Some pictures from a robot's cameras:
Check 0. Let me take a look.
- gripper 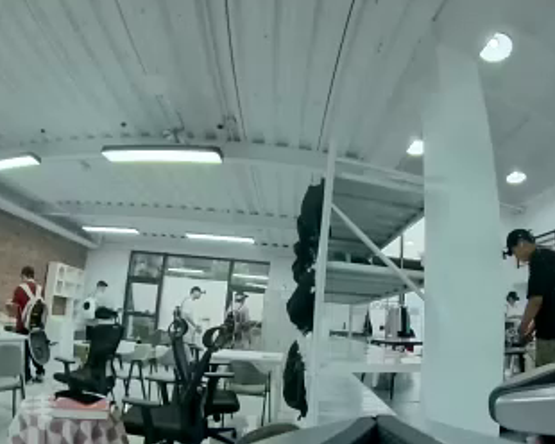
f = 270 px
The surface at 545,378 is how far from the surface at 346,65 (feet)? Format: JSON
{"estimate_ft": 6.9}
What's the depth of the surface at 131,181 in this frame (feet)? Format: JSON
{"estimate_ft": 11.6}
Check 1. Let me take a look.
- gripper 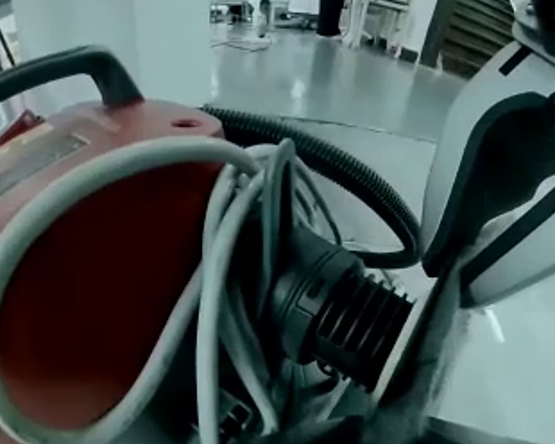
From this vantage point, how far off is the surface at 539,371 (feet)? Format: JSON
{"estimate_ft": 1.1}
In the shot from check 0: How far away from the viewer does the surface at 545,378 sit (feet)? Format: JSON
{"estimate_ft": 0.4}
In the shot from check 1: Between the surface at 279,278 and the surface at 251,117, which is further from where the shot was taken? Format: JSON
{"estimate": "surface at 251,117"}
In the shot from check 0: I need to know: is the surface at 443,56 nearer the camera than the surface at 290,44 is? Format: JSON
{"estimate": true}
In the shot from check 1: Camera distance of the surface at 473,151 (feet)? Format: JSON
{"estimate_ft": 0.3}
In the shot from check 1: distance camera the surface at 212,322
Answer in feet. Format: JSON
{"estimate_ft": 0.3}
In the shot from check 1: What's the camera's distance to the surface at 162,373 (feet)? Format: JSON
{"estimate_ft": 0.3}
